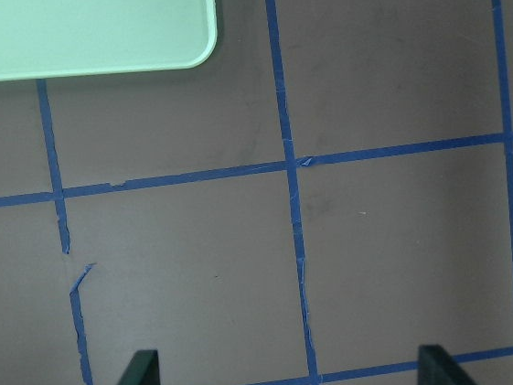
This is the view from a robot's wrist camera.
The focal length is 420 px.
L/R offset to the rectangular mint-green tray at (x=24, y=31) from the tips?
24.5 centimeters to the left.
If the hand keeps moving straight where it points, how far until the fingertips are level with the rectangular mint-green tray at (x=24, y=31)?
28.2 centimeters.
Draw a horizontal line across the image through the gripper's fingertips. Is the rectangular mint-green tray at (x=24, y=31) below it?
No.
